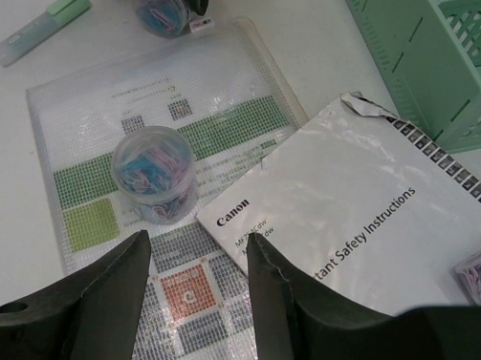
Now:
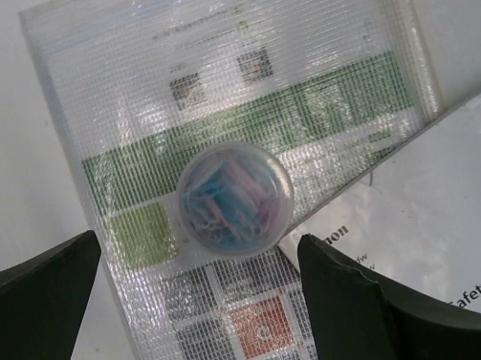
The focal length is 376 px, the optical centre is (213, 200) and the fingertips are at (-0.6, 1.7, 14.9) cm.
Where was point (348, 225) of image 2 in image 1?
[248, 199]
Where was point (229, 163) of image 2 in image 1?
[154, 148]
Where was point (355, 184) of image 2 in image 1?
[250, 170]
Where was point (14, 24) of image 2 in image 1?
[22, 96]
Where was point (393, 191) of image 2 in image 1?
[279, 172]
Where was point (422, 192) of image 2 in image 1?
[299, 171]
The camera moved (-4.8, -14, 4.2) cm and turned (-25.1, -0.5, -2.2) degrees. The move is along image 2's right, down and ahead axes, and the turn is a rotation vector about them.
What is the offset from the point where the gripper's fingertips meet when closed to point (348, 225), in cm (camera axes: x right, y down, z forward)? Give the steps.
Same point in image 1: (248, 199)
Lens distortion: small
Corrected for the turn = (248, 199) rotated by (25.1, 0.5, 2.2) degrees = (259, 24)
Disparity in y = 24 - 225 = -201 px
Pixels from centre = 24 - 200 = -176 px
Depth = (focal length × move down - pixels from centre × move ahead) / disparity = (376 × (-14) - (-176) × 4.2) / (-201) = (-5264 - (-739.2)) / (-201) = -4524.8 / (-201) = 22.5 cm
Right of the camera = (x - centre x) × depth / focal length = (348 - 213) × 22.5 / 376 = 8.1 cm
Down from the camera = (y - centre y) × depth / focal length = (225 - 200) × 22.5 / 376 = 1.5 cm
Offset = (right, down, depth) - fingertips = (8.1, 1.5, 22.5) - (-0.6, 1.7, 14.9) = (8.7, -0.2, 7.6) cm
Between the fingers? no
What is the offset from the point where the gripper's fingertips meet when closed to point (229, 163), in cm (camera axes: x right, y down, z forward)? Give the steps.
Same point in image 1: (154, 148)
Lens distortion: small
Corrected for the turn = (154, 148) rotated by (25.1, 0.5, 2.2) degrees = (153, -46)
Disparity in y = -46 - 163 = -209 px
Pixels from centre = -46 - 200 = -246 px
Depth = (focal length × move down - pixels from centre × move ahead) / disparity = (376 × (-14) - (-246) × 4.2) / (-209) = (-5264 - (-1033.2)) / (-209) = -4230.8 / (-209) = 20.2 cm
Right of the camera = (x - centre x) × depth / focal length = (229 - 213) × 20.2 / 376 = 0.9 cm
Down from the camera = (y - centre y) × depth / focal length = (163 - 200) × 20.2 / 376 = -2.0 cm
Offset = (right, down, depth) - fingertips = (0.9, -2.0, 20.2) - (-0.6, 1.7, 14.9) = (1.5, -3.7, 5.3) cm
Between the fingers? no
